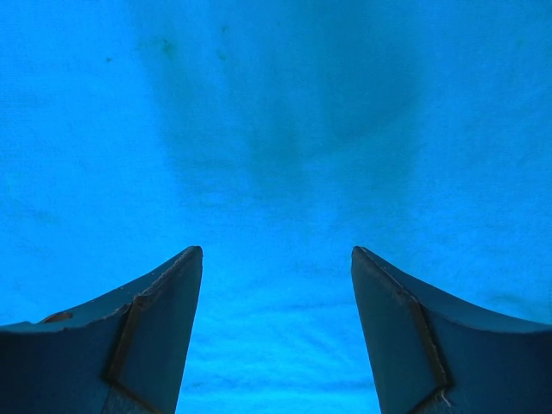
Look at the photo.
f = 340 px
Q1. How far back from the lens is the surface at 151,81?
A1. approximately 174 mm

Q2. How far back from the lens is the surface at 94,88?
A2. approximately 179 mm

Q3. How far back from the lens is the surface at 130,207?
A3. approximately 203 mm

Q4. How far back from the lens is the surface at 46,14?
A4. approximately 168 mm

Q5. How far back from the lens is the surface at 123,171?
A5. approximately 195 mm

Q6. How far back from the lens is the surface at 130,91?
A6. approximately 178 mm

